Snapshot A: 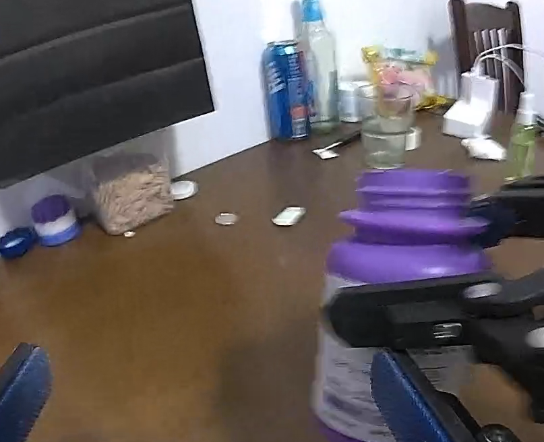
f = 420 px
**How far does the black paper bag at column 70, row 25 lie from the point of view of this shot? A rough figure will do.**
~331 millimeters

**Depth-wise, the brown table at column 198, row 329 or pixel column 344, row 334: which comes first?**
pixel column 344, row 334

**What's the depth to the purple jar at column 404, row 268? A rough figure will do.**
~118 millimeters

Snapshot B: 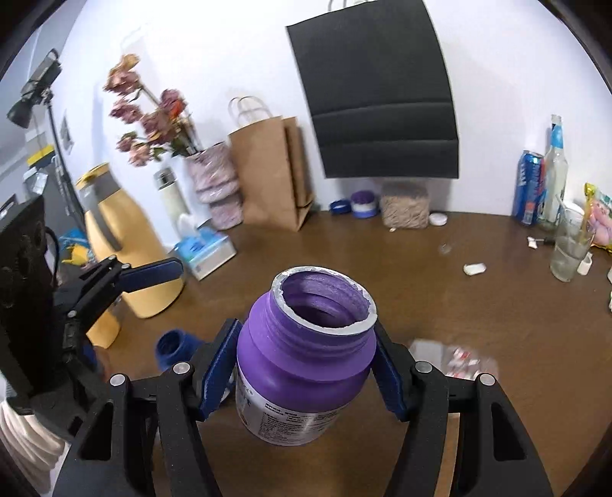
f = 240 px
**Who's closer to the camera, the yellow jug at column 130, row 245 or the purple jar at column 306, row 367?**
the purple jar

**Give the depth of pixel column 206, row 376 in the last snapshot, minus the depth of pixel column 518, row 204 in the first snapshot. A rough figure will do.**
-76 millimeters

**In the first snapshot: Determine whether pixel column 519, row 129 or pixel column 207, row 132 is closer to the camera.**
pixel column 519, row 129

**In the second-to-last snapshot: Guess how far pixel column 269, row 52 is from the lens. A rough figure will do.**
~624 millimeters

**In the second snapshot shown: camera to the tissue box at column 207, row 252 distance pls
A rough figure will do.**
~460 millimeters

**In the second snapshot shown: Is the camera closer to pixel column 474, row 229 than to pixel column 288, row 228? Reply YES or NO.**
YES

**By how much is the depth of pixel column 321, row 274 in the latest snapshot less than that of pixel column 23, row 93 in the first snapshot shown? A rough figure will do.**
227 millimeters

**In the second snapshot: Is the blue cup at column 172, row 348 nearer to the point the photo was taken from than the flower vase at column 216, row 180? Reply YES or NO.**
YES

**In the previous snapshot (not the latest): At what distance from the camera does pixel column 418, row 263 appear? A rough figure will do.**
~117 millimeters

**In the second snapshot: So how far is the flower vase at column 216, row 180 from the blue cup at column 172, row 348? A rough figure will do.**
~476 millimeters

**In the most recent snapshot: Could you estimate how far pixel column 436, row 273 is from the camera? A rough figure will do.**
~328 millimeters

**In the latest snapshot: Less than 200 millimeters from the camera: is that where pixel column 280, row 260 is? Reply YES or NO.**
NO

